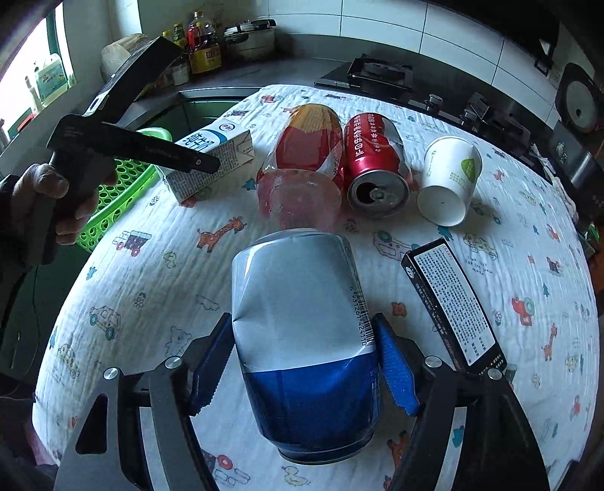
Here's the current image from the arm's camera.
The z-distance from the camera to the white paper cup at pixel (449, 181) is 167 mm.
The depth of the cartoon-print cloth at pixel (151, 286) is 172 mm.
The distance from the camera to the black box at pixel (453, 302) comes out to 144 mm.
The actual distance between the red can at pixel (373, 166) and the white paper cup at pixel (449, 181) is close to 74 mm.
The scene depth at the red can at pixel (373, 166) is 163 mm.
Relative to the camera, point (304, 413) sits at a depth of 79 mm.
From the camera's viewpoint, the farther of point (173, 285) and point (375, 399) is point (173, 285).
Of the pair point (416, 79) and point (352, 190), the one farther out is point (416, 79).
